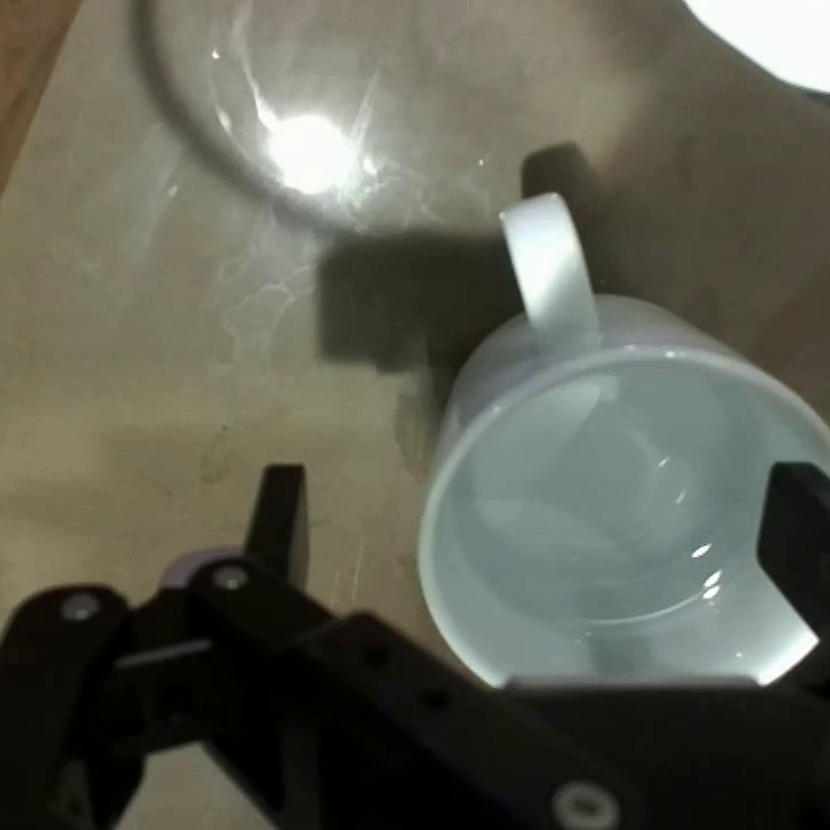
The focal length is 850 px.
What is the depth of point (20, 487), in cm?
26.2
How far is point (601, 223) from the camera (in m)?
0.22
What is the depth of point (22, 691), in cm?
9.2
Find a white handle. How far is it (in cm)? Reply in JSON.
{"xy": [543, 243], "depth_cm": 16.7}
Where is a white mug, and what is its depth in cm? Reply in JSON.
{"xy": [620, 430], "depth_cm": 22.4}
